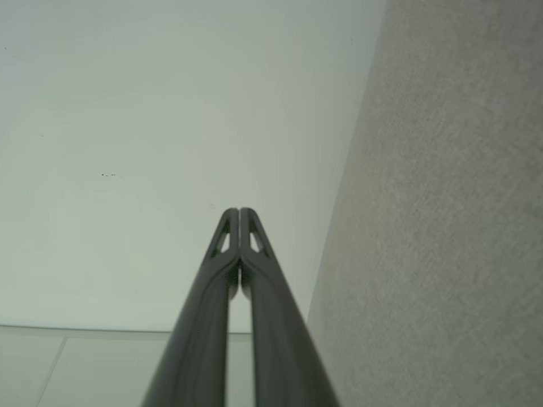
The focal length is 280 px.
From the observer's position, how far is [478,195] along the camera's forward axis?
7.22 inches

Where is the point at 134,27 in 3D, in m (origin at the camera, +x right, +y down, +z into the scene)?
(-0.250, -0.326, 0.471)

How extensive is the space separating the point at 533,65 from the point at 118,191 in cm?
74.3

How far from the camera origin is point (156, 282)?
0.883m

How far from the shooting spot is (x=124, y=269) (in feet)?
2.752

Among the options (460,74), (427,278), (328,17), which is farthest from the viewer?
(328,17)

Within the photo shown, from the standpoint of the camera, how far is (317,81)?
546 millimetres

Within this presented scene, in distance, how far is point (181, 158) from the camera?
2.062 ft

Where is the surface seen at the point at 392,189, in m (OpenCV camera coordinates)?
(0.115, -0.014, 0.282)

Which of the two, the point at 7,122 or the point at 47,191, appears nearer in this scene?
the point at 7,122

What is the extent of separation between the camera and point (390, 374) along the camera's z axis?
27.6 cm

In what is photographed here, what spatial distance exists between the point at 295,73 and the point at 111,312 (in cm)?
99.2

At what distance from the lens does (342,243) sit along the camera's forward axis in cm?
42.1

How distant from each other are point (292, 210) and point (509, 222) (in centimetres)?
57.5

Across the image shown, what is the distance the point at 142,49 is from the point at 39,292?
896mm

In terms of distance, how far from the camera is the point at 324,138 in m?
0.619

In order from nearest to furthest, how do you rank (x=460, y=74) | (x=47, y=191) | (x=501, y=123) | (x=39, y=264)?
(x=501, y=123) → (x=460, y=74) → (x=47, y=191) → (x=39, y=264)

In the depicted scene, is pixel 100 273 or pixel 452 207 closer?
pixel 452 207

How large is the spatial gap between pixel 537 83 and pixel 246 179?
1.835ft

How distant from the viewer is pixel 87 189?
2.160 ft

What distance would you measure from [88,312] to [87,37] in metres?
0.918

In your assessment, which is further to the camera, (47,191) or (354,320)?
(47,191)

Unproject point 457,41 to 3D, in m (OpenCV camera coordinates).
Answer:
(0.127, -0.111, 0.198)
